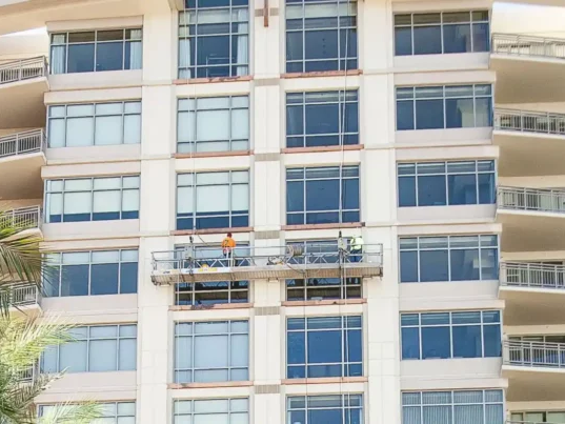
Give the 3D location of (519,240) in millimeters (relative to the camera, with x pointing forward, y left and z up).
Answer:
(57544, -7990, -959)

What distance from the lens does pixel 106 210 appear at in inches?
2283

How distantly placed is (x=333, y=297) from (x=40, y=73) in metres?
13.1

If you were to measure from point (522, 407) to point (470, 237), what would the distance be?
19.8 ft

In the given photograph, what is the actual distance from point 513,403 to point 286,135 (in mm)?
11822

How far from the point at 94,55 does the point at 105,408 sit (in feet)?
41.3

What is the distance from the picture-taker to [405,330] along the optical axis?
55.5 metres

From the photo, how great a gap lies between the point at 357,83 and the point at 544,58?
6.33 meters

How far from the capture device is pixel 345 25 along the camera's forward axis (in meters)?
58.8

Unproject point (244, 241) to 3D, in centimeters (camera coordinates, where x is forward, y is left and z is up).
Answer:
(5687, 126, -98)

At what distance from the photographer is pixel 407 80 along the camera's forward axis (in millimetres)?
57663

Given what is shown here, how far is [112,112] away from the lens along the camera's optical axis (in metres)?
58.8

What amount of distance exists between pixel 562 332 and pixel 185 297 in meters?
12.7

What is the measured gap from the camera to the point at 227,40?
59122 millimetres

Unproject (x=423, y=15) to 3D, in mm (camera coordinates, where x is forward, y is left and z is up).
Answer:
(58383, -4828, 6738)

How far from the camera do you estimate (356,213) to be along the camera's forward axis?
187 feet

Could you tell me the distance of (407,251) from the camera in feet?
184

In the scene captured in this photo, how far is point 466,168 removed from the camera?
56885 millimetres
